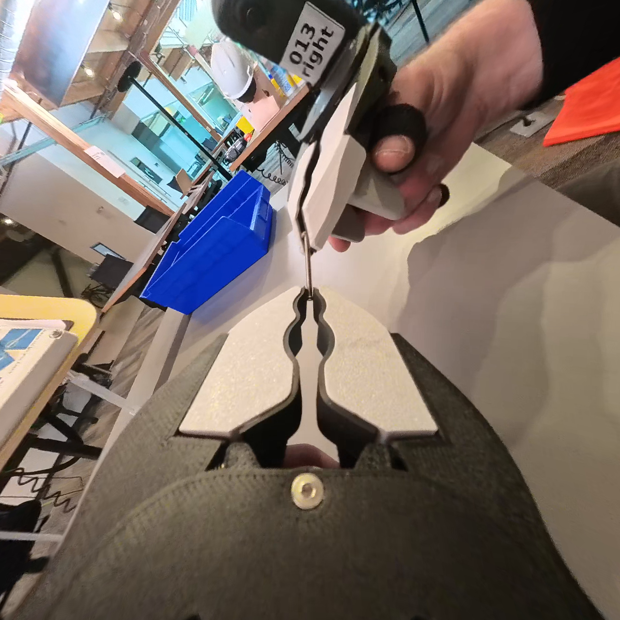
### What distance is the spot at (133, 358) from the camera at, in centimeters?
376.1 centimeters.

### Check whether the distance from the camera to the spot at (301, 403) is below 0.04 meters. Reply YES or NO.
NO.

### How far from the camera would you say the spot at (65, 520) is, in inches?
92.2 inches.

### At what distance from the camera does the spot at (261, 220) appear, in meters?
0.499 meters.

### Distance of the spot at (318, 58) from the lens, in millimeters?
181 millimeters.

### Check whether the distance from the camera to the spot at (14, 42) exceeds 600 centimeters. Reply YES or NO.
NO.

